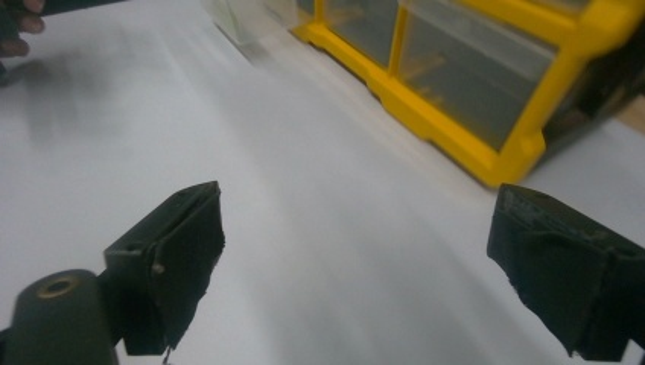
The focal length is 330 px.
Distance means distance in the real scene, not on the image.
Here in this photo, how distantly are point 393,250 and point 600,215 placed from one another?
149mm

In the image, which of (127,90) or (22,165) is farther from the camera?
(127,90)

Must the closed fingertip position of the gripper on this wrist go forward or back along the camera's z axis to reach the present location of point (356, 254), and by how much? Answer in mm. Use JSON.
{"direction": "forward", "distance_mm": 99}

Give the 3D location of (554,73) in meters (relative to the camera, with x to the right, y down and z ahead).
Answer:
(0.119, -0.056, 0.167)

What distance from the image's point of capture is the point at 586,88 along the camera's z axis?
20.0 centimetres

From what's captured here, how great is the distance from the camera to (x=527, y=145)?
0.197 m

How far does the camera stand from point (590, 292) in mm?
64

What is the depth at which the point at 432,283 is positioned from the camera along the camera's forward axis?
0.652 feet

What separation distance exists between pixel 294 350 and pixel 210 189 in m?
0.126

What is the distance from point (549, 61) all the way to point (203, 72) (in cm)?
30.3

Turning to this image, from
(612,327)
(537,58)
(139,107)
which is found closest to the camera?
(612,327)

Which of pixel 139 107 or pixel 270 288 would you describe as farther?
pixel 139 107

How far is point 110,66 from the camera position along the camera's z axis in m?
0.353

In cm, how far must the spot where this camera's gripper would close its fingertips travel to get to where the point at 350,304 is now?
10.1

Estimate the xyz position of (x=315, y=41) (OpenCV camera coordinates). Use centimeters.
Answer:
(-0.6, -15.3, 35.7)

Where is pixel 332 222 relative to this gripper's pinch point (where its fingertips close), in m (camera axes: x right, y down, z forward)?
(-0.001, 0.019, 0.115)

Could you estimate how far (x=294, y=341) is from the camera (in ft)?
0.589

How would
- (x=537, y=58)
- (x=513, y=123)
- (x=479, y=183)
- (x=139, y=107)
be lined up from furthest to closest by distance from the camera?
(x=139, y=107)
(x=479, y=183)
(x=513, y=123)
(x=537, y=58)

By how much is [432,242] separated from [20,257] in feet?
0.882

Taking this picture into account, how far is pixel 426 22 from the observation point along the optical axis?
0.233 metres

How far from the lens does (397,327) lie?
0.600 feet

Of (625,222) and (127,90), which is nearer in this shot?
(625,222)

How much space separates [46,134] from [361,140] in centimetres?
27.5

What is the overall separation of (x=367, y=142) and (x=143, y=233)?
0.741 ft

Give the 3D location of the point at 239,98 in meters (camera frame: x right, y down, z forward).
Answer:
(-0.078, -0.081, 0.315)

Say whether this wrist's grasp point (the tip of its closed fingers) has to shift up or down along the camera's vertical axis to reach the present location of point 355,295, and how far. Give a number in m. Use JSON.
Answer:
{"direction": "down", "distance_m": 0.058}

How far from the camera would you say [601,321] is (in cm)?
6.3
